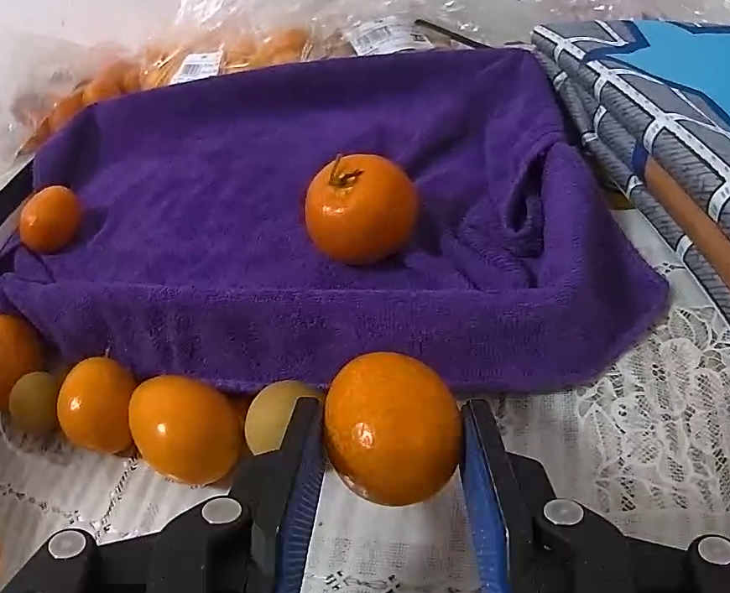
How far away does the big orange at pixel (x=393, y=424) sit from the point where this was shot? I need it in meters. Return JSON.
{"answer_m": 0.102}

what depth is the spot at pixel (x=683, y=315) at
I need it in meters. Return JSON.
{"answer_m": 0.161}

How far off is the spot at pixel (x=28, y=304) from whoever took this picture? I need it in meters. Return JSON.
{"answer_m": 0.179}

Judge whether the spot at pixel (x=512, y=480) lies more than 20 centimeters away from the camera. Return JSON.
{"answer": false}

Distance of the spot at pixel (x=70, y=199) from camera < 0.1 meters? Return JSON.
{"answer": false}

